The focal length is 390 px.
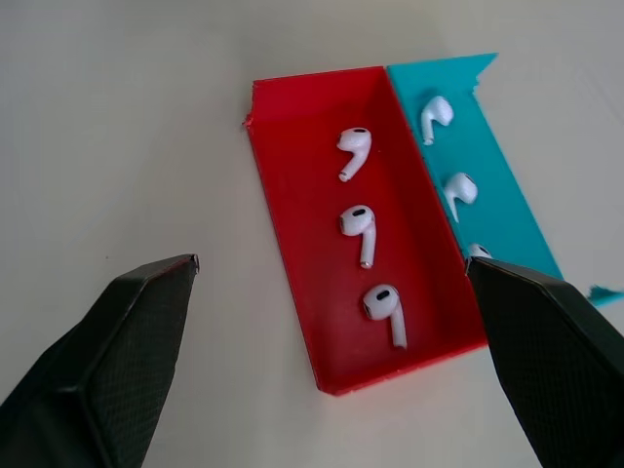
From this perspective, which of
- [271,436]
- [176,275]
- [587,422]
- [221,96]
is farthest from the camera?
[221,96]

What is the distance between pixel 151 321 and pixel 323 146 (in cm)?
16.7

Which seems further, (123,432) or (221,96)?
(221,96)

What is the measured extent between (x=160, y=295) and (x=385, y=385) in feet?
0.447

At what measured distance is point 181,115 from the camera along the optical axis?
214 mm

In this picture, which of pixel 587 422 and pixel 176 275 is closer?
pixel 587 422

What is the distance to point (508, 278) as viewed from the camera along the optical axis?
8.1 centimetres

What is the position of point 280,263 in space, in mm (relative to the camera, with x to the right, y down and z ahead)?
(-14, 16, 196)

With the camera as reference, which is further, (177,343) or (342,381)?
(342,381)

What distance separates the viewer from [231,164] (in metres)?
0.210

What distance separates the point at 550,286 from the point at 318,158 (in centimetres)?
16.1

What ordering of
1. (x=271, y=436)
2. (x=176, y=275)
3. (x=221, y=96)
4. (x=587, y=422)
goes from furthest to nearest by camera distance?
(x=221, y=96)
(x=271, y=436)
(x=176, y=275)
(x=587, y=422)

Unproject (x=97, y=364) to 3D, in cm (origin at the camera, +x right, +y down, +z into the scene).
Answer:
(-3.1, 2.0, 5.6)

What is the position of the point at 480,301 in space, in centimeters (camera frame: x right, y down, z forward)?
(4.2, 1.7, 9.4)

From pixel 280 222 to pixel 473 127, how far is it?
141mm

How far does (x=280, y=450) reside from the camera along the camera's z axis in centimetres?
16.3

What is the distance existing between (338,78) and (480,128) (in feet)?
0.331

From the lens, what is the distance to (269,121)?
0.222 m

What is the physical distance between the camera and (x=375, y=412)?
0.574 ft

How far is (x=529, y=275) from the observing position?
7.7 cm

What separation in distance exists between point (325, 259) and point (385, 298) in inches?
1.42

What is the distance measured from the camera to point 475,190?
8.80 inches

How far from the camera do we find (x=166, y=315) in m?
0.080
